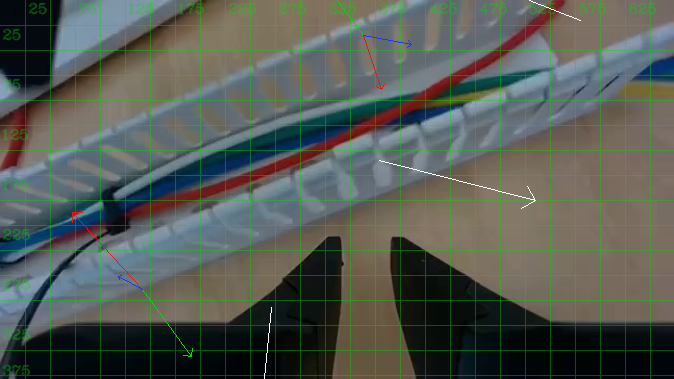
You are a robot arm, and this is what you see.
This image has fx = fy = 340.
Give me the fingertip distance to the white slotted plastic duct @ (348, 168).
1.1 inches
